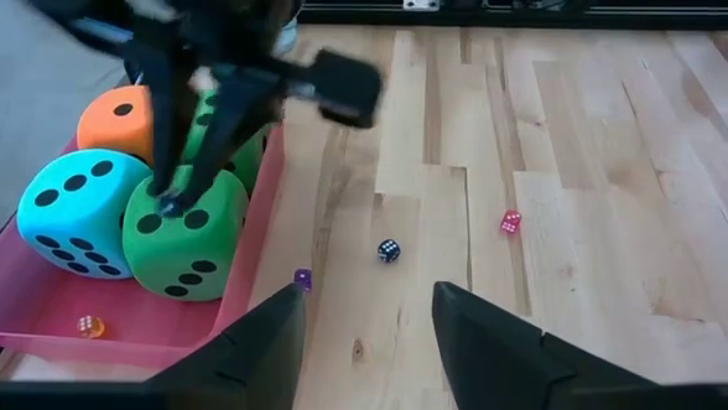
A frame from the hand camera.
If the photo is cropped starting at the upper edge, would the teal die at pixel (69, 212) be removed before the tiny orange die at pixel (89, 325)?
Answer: yes
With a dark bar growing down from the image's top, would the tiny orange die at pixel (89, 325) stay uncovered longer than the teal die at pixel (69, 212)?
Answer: yes
